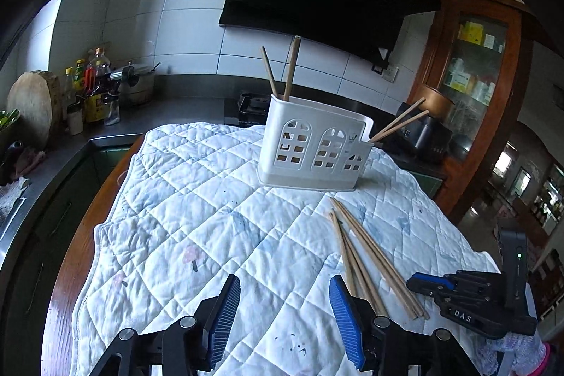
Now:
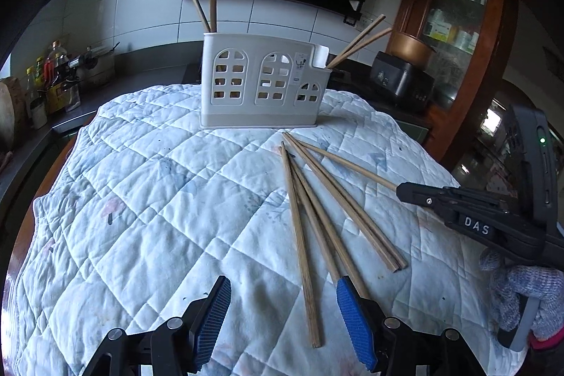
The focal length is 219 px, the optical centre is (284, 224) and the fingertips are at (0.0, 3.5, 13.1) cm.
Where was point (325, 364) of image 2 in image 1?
out of view
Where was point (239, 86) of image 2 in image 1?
[300, 153]
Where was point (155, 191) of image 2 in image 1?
[235, 246]
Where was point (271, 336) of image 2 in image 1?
[336, 363]
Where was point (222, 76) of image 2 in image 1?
[287, 142]
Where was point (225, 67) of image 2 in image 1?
[291, 135]
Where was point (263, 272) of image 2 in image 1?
[330, 319]
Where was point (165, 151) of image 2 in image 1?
[233, 204]
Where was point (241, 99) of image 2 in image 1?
[299, 164]
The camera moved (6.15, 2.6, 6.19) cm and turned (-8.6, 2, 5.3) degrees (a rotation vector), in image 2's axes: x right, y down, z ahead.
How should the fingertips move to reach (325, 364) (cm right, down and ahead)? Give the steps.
In image 1: out of view, so can't triangulate
Depth ≈ 11.9 cm
Right of the camera ≈ 2.6 cm
Down from the camera ≈ 9.1 cm
From the fingertips = (right, down, depth) - fingertips = (2.6, 9.1, 11.9) - (0.0, 3.5, 13.1) = (2.6, 5.6, -1.2) cm
If I closed now, would that point be between the fingertips? no
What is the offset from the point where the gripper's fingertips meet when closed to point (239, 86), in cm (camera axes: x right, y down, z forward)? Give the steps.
In image 1: (300, 153)
Lens distortion: too large to triangulate
Depth ≈ 24.4 cm
Right of the camera ≈ -6.0 cm
Down from the camera ≈ -18.4 cm
From the fingertips = (right, down, depth) - fingertips = (-6.0, -18.4, 24.4) - (0.0, 3.5, 13.1) = (-6.0, -21.9, 11.3) cm
If I closed now, would that point be between the fingertips? no
